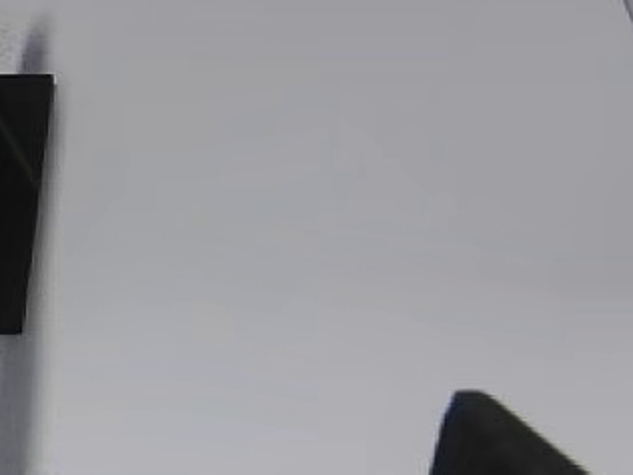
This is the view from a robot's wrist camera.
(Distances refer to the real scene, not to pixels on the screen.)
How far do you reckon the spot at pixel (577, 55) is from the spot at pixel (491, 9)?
5.2 cm.

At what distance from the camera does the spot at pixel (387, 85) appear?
49.5 cm.

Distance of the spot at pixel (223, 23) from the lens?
51.7 cm.

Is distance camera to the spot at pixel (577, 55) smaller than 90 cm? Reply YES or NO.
YES.

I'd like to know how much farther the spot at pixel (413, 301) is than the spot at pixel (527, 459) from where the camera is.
31.3 cm.

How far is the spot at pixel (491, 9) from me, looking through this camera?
53.6 cm.

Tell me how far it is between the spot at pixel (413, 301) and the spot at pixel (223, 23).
19.3 cm.

